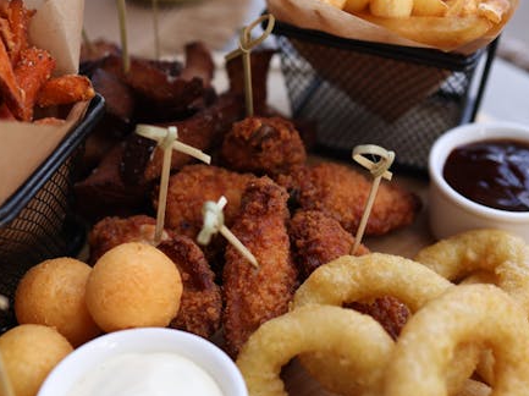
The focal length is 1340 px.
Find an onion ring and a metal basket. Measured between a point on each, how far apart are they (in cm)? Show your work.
Onion ring: pixel (430, 385), depth ≈ 45.7 cm
Metal basket: pixel (379, 92), depth ≈ 61.6 cm
Gap in the image plane ≈ 10.3 cm
Depth gap = 61.6 - 45.7 = 15.9 cm
Distance = sqrt(gap in the image plane^2 + depth gap^2) = sqrt(10.3^2 + 15.9^2) = 18.9 cm
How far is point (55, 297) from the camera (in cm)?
51.3
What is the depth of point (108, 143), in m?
0.589
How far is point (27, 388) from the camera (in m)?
0.481
